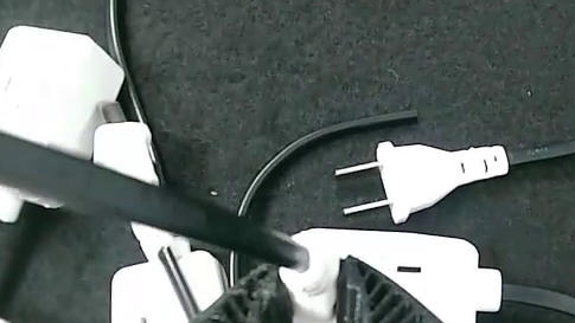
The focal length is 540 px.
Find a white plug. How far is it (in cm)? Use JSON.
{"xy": [420, 174], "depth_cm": 15.9}
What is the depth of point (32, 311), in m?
0.156
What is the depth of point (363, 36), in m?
0.180
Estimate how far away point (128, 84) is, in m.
0.172
